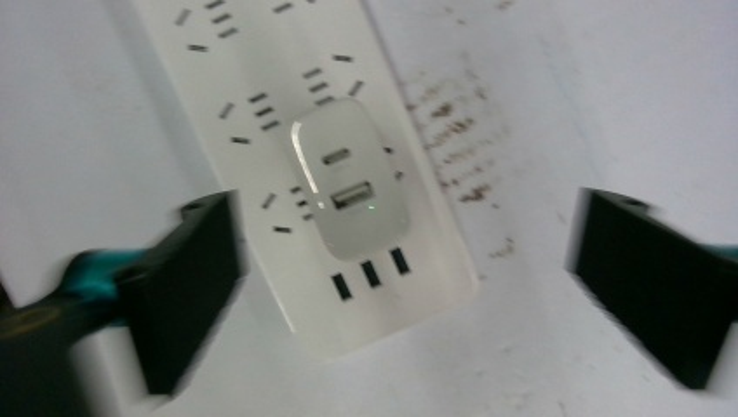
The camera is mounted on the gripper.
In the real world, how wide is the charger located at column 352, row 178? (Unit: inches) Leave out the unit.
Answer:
1.5
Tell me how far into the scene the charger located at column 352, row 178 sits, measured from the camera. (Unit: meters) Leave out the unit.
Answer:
0.163
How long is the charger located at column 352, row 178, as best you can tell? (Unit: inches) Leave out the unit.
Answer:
2.6
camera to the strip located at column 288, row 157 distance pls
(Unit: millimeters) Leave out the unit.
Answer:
162
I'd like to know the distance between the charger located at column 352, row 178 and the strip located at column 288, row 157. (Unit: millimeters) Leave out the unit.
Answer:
29
